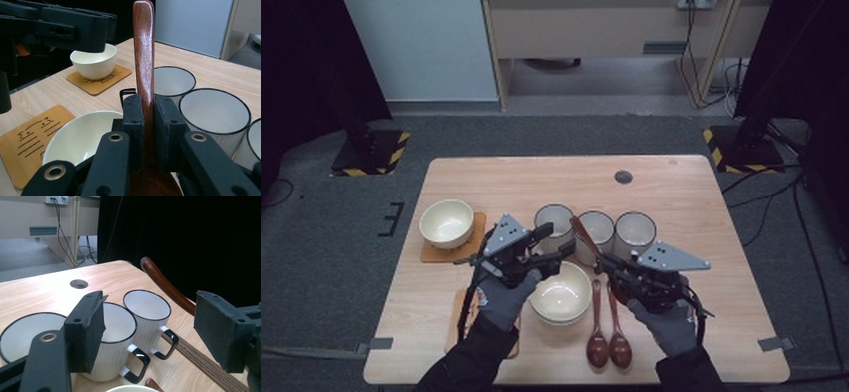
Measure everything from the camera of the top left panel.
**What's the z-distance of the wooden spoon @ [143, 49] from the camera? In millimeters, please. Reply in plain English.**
Along the camera's viewing axis, the wooden spoon @ [143, 49] is 99mm out.

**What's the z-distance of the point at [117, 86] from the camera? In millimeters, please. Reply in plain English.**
Along the camera's viewing axis, the point at [117, 86] is 452mm out.

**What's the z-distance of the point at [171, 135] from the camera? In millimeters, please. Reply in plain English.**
Along the camera's viewing axis, the point at [171, 135] is 74mm out.

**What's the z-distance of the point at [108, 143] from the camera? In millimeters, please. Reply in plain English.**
Along the camera's viewing axis, the point at [108, 143] is 65mm out.

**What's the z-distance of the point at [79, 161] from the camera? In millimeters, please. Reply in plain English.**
Along the camera's viewing axis, the point at [79, 161] is 245mm out.

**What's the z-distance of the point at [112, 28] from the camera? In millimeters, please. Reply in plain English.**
Along the camera's viewing axis, the point at [112, 28] is 168mm out.

